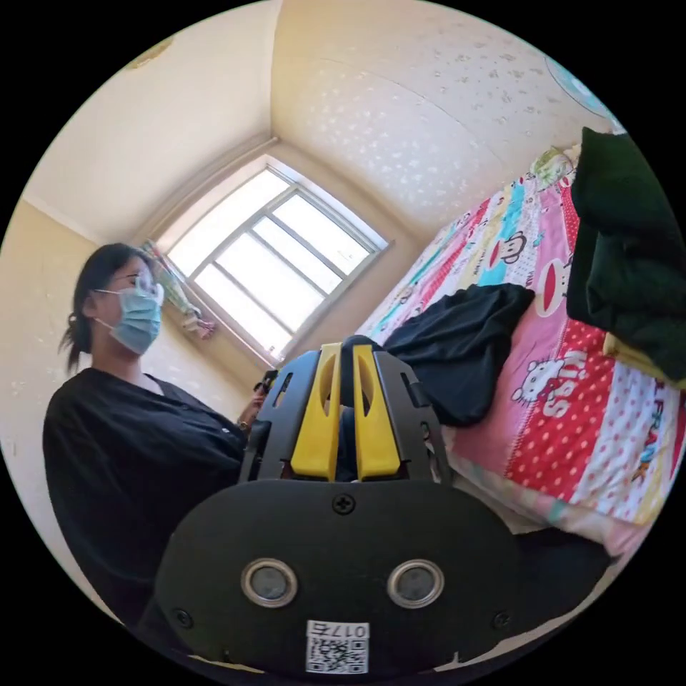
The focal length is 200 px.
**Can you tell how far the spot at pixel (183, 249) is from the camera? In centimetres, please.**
182.4cm

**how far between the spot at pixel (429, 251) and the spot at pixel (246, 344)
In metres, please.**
1.874m

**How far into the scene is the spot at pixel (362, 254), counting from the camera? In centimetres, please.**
223.5cm

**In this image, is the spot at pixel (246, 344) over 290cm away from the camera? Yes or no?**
No

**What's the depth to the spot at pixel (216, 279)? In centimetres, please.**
192.2cm

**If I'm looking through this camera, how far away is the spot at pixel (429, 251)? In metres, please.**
1.394m

